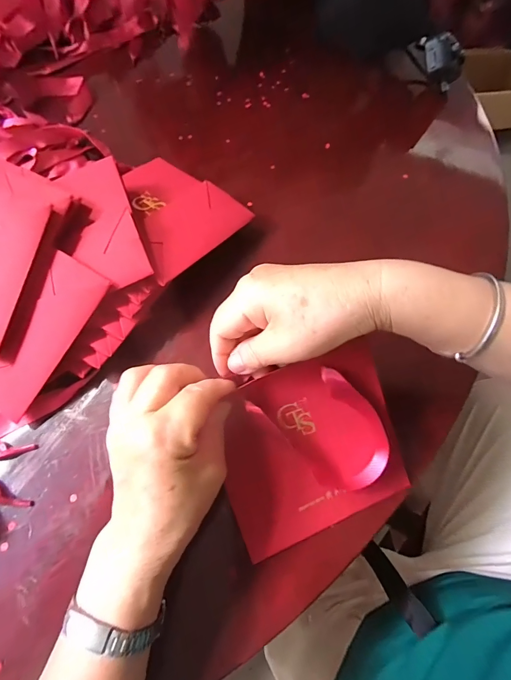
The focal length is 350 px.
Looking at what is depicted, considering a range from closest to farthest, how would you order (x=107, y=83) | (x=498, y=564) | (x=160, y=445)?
(x=160, y=445), (x=498, y=564), (x=107, y=83)

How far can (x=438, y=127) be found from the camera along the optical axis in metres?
0.532

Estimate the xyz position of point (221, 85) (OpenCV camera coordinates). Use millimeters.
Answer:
(-51, -386, 534)

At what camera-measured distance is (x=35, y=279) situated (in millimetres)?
297

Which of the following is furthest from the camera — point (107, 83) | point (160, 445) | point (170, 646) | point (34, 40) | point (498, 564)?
point (107, 83)

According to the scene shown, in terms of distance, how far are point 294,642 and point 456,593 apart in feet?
0.683

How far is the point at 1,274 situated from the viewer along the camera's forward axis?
29.4 centimetres

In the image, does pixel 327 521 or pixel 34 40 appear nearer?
pixel 327 521

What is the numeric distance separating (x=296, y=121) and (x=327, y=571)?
1.764ft

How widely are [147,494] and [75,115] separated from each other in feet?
1.690

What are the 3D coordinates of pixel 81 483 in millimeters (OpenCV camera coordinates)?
(-142, 117, 287)

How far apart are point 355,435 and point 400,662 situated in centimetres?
23.8

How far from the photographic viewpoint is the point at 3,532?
268mm

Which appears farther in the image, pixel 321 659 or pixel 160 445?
pixel 321 659

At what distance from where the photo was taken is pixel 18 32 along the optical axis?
52.7cm

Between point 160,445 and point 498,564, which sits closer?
point 160,445

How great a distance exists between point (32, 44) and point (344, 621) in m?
0.923

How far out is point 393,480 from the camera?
0.285 metres

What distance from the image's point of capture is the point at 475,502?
518 millimetres

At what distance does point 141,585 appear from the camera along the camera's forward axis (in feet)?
0.653

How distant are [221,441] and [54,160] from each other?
1.198 ft

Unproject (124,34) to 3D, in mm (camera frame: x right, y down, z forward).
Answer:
(-214, -499, 576)

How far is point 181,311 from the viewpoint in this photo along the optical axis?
37.9 centimetres
